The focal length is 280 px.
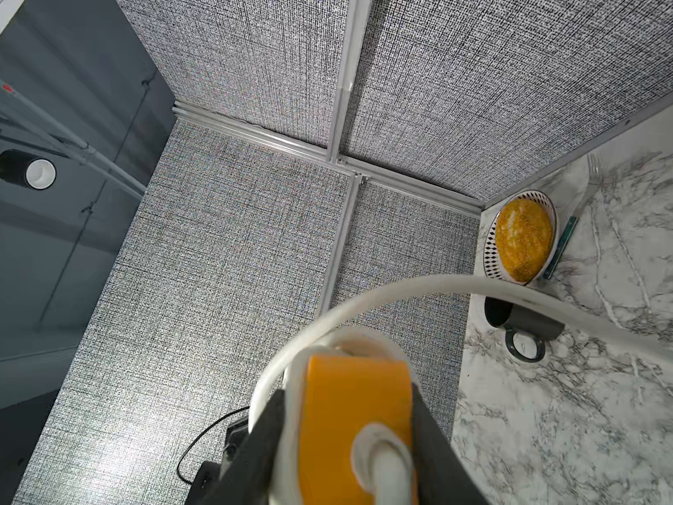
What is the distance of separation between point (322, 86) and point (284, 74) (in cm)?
8.6

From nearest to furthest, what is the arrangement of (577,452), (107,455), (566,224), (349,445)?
1. (349,445)
2. (577,452)
3. (566,224)
4. (107,455)

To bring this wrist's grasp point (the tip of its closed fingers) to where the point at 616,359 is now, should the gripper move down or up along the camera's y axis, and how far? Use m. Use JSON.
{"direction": "down", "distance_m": 0.088}

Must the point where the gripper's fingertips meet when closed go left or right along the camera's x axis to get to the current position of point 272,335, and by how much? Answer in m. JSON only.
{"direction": "left", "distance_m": 0.173}

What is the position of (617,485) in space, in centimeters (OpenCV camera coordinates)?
(34.8, 26.8, 34.4)

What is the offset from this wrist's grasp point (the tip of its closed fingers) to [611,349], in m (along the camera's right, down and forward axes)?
(0.383, 0.078, 0.289)

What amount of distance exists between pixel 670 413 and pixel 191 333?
865 millimetres

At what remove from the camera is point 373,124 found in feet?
2.283

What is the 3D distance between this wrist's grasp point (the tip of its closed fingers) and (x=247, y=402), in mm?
735

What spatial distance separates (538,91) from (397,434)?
625mm

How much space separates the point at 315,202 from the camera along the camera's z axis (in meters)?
0.840

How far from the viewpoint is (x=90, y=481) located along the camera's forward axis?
665 millimetres

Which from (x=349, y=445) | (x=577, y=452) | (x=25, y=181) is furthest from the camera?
(x=25, y=181)

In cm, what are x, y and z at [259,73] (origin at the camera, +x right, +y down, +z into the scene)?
(-17.4, -38.1, 63.9)

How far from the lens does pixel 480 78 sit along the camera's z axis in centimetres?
50.1

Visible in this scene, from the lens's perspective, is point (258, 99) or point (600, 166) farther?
point (258, 99)

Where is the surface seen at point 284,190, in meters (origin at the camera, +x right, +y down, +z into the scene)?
(-0.151, -0.173, 0.838)

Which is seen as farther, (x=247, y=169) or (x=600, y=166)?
(x=247, y=169)

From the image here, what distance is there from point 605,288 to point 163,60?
100.2cm

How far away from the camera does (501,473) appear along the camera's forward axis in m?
0.520

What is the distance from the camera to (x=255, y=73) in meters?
0.642

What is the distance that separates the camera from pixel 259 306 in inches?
30.34

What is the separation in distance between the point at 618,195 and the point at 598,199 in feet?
0.106

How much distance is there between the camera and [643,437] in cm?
32.9

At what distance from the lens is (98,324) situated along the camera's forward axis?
72.3 cm

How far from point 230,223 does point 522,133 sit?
0.748m

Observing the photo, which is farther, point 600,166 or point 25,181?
point 25,181
